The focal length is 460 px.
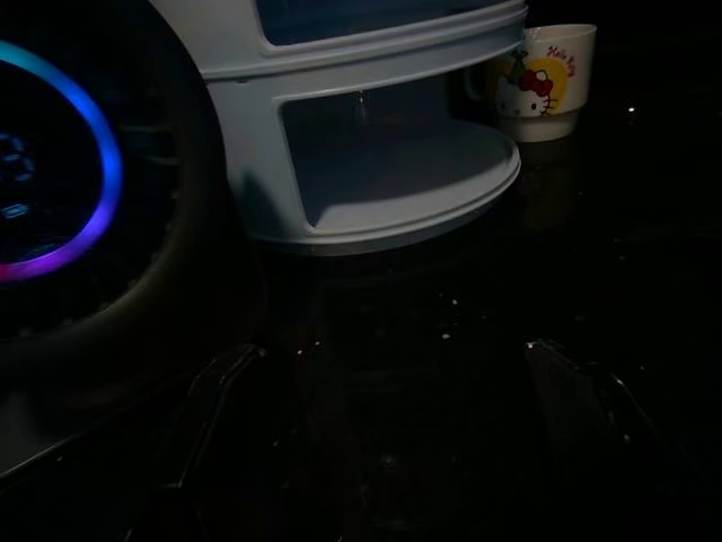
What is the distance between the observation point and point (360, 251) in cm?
28.1

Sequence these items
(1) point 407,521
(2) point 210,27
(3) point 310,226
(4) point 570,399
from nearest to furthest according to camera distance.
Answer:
(4) point 570,399 < (1) point 407,521 < (2) point 210,27 < (3) point 310,226

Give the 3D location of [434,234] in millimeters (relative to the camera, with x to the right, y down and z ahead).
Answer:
(44, -23, 286)

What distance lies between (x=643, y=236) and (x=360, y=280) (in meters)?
0.161

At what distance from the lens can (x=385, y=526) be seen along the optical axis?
0.464ft

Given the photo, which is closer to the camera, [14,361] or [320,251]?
[14,361]

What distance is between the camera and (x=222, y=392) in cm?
8.1

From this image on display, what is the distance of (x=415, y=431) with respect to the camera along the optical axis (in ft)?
0.556

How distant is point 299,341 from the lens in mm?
222

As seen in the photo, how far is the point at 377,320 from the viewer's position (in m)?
0.228

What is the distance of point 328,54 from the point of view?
21.7 cm

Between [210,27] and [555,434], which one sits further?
[210,27]

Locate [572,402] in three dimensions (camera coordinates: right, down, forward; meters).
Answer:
(0.040, 0.025, 0.088)

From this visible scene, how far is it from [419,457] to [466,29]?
0.203 m

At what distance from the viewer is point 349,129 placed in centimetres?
43.9

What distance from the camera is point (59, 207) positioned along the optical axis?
15.3 centimetres

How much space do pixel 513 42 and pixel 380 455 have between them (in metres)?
0.236

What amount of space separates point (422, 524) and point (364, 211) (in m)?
0.190

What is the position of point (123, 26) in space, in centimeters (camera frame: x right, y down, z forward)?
(-8.0, -8.1, 15.1)

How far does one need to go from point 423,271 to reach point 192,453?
0.656 ft

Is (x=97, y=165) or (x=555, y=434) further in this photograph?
(x=97, y=165)

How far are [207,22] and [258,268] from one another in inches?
4.80

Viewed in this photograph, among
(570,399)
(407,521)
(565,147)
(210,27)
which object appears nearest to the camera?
(570,399)
